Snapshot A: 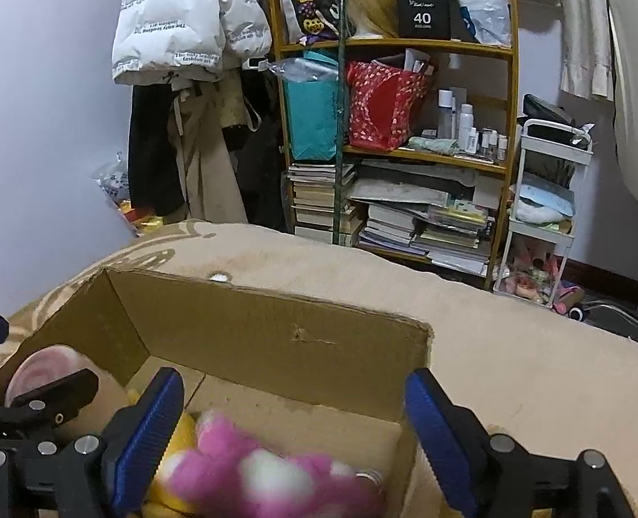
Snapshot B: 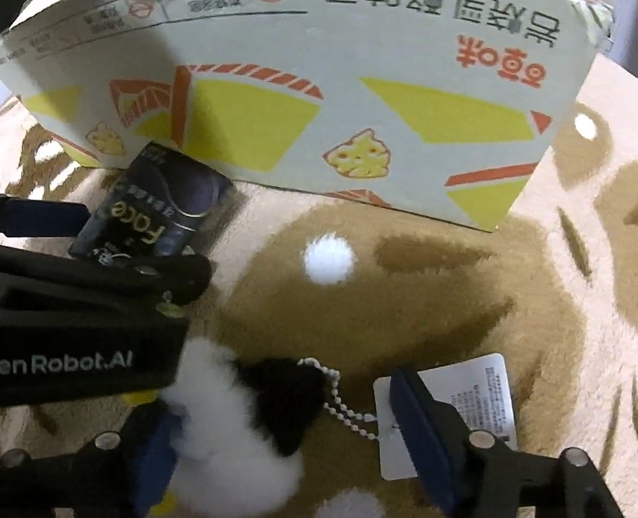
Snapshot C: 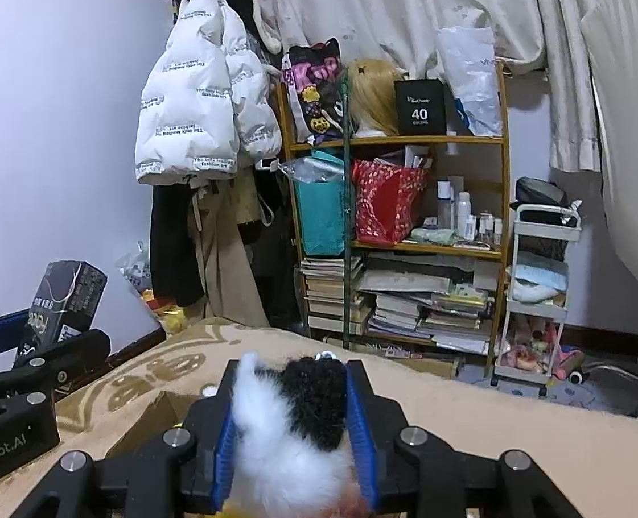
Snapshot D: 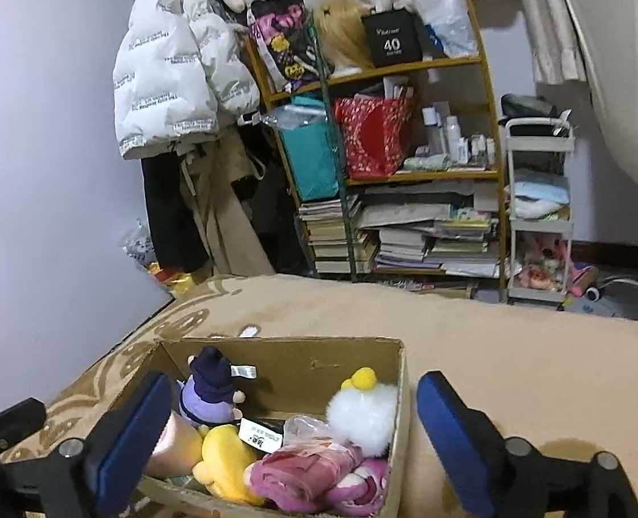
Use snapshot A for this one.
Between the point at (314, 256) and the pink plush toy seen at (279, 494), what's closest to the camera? The pink plush toy seen at (279, 494).
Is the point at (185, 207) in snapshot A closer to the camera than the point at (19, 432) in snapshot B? No.
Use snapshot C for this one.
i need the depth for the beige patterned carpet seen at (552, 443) 318 millimeters.
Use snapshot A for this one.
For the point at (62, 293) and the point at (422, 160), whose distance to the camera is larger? The point at (422, 160).
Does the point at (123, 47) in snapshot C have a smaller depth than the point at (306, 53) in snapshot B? No.
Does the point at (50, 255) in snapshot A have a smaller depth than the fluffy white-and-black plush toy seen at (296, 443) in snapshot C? No.
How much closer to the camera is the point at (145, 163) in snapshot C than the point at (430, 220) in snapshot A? 162 millimeters.
